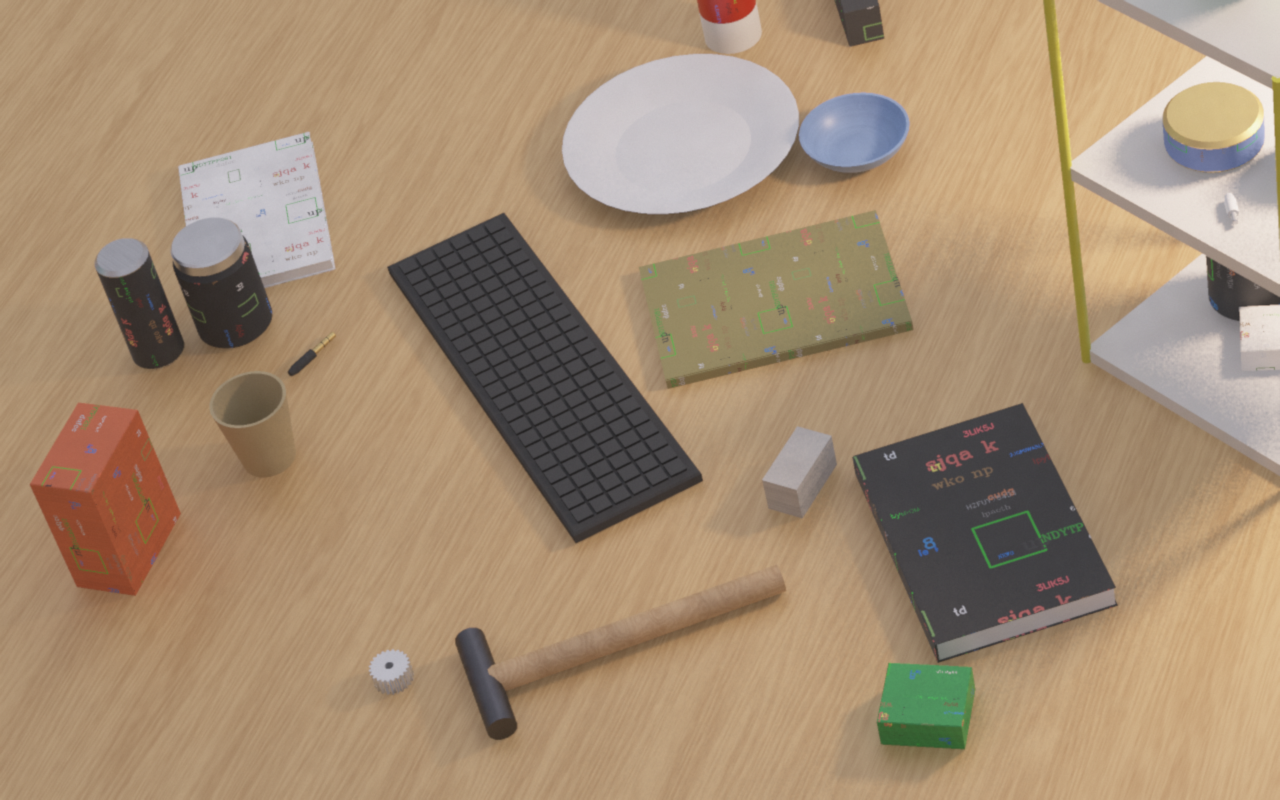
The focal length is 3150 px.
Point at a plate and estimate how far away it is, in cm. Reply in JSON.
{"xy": [680, 133], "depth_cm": 318.1}
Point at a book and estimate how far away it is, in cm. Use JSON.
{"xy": [774, 299], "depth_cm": 297.7}
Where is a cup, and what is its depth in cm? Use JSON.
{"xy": [256, 421], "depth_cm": 296.5}
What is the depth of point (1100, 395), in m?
2.83
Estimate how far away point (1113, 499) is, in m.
2.74
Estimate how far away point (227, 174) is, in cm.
324.5
